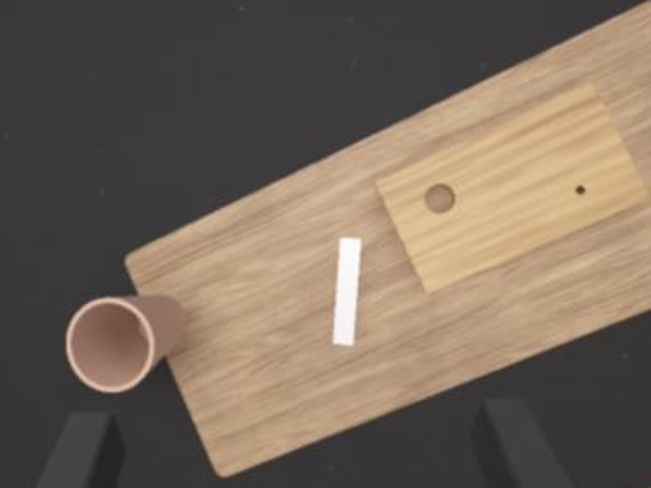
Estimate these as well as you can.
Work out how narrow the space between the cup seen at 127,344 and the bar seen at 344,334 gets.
About 5.0 inches.
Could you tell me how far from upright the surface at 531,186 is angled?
About 90 degrees.
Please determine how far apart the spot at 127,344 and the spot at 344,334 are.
About 7.1 inches.
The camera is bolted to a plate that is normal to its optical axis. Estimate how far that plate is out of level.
About 5 degrees.
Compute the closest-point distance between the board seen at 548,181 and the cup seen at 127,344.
About 7.5 inches.
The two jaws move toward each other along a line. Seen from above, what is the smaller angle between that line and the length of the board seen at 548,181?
About 23 degrees.
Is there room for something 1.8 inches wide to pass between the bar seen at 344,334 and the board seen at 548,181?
No.
